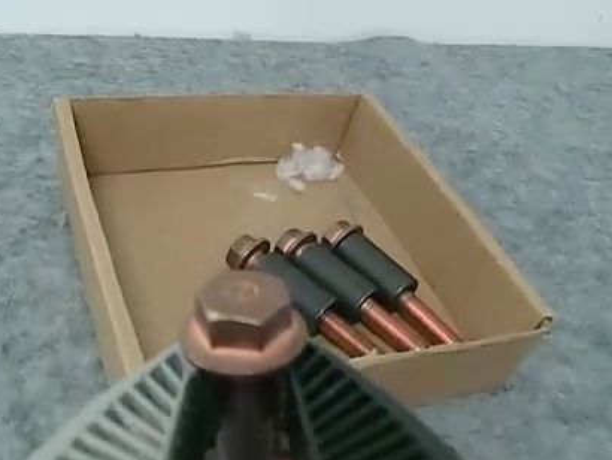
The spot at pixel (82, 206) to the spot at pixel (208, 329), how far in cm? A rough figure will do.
20 centimetres
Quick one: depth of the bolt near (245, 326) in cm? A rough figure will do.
11 centimetres
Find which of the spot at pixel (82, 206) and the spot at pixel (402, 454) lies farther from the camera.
The spot at pixel (82, 206)
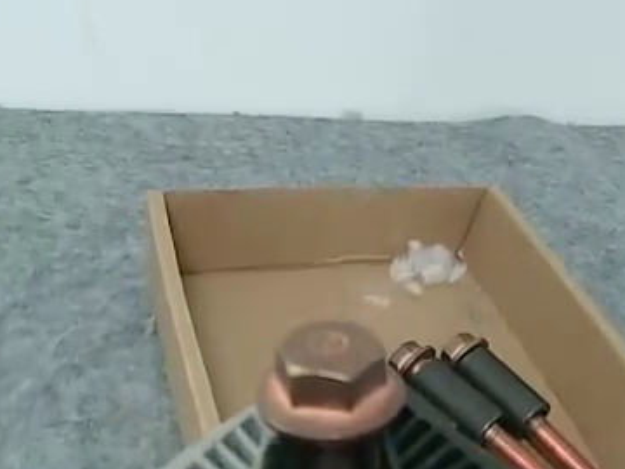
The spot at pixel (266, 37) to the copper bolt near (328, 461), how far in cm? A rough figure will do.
33 centimetres
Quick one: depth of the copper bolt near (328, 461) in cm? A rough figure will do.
11 centimetres
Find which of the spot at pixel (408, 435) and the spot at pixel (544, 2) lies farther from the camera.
The spot at pixel (544, 2)
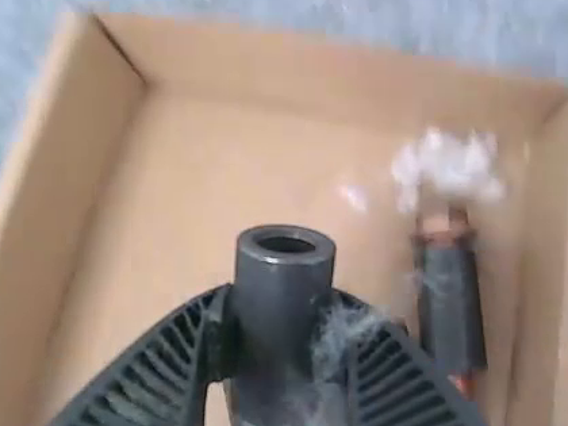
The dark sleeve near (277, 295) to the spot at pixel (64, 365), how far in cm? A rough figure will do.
12 centimetres
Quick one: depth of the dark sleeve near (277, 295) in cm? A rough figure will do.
11 centimetres
